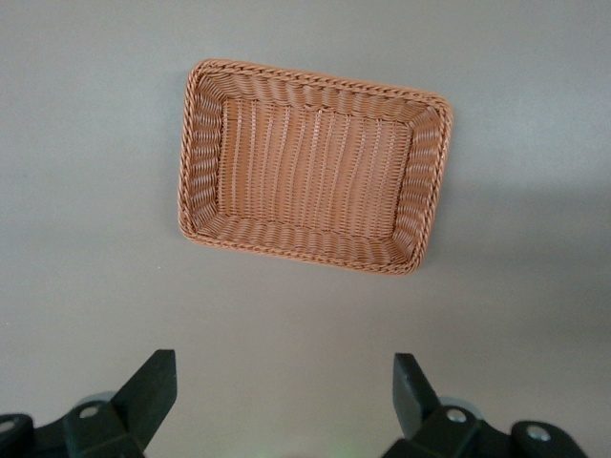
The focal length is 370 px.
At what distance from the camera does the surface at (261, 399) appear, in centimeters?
63.5

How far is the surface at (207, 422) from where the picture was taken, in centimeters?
65.0

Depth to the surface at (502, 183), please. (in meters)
0.538

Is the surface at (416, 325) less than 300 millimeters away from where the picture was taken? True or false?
False.

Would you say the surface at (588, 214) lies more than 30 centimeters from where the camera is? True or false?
True.

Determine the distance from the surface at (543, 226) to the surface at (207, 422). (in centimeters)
64.0

